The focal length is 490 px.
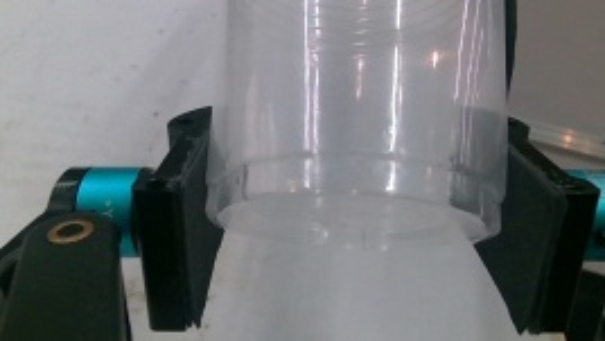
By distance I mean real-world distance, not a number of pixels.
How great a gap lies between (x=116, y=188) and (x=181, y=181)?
0.013 m

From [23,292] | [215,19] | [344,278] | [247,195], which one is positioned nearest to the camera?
[23,292]

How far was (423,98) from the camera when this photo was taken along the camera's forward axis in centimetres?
7.9

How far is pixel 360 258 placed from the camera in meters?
0.225

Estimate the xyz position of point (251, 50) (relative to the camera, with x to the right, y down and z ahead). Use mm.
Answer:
(-9, -21, 83)

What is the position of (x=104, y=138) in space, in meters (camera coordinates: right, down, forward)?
(-0.102, -0.016, 0.250)

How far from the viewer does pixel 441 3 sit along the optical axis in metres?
0.081

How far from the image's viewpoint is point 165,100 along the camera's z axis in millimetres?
278

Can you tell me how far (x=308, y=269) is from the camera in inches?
8.51

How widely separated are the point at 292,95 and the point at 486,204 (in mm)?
37

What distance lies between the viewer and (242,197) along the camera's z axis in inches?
3.17

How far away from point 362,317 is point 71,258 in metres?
0.157

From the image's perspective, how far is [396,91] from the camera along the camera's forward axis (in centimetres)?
7.9

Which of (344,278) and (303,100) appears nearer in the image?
(303,100)

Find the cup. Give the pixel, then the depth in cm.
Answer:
(366, 48), 7.9 cm

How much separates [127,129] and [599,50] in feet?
5.882

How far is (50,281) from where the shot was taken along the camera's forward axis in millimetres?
62

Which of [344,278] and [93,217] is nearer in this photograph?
[93,217]
